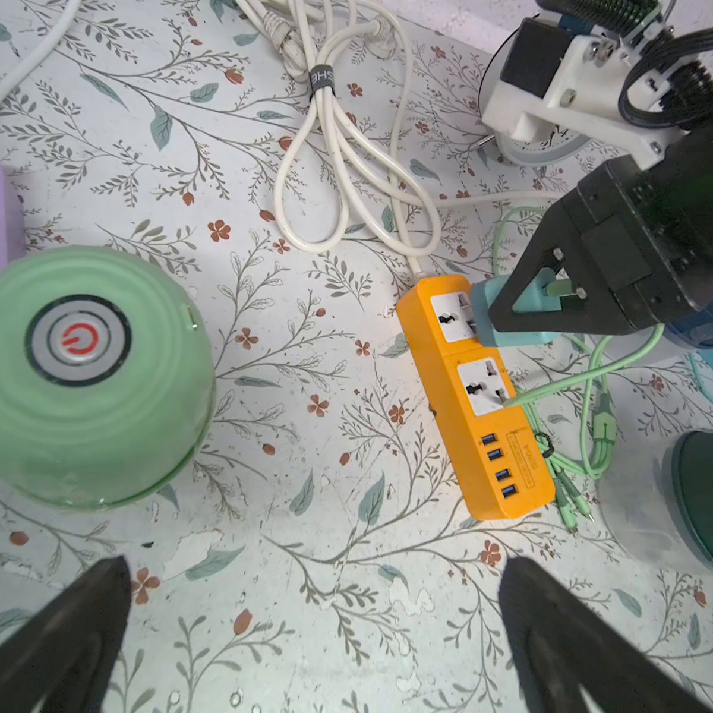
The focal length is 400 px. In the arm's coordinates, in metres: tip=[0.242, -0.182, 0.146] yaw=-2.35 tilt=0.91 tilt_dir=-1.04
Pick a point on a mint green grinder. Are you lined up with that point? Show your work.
Mint green grinder: at (78, 375)
Going straight down, the gripper lands at: (244, 552)
Error right in the image ≈ -0.068 m
Error up in the image ≈ 0.051 m
Image right, in the arm's axes = (cos(yaw), sin(yaw)) = (cos(-2.35), sin(-2.35)) = (-0.703, -0.711)
Image up, in the arm's axes = (-sin(yaw), cos(yaw)) = (0.711, -0.703)
Move = error right × image right + error up × image up = -0.068 × (-0.703, -0.711) + 0.051 × (0.711, -0.703) = (0.084, 0.012) m
New position = tip + move = (0.242, -0.182) + (0.084, 0.012) = (0.326, -0.170) m
Length of the move = √(0.084² + 0.012²) = 0.085 m
Lined up (within 0.02 m)? 0.085 ≥ 0.02, so no
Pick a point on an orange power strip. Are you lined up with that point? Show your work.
Orange power strip: at (476, 396)
Going straight down, the gripper lands at: (244, 552)
Error right in the image ≈ 0.143 m
Error up in the image ≈ 0.088 m
Image right, in the arm's axes = (cos(yaw), sin(yaw)) = (cos(-2.35), sin(-2.35)) = (-0.703, -0.711)
Image up, in the arm's axes = (-sin(yaw), cos(yaw)) = (0.711, -0.703)
Move = error right × image right + error up × image up = 0.143 × (-0.703, -0.711) + 0.088 × (0.711, -0.703) = (-0.038, -0.164) m
New position = tip + move = (0.242, -0.182) + (-0.038, -0.164) = (0.204, -0.346) m
Length of the move = √((-0.038)² + (-0.164)²) = 0.168 m
Lined up (within 0.02 m)? 0.168 ≥ 0.02, so no
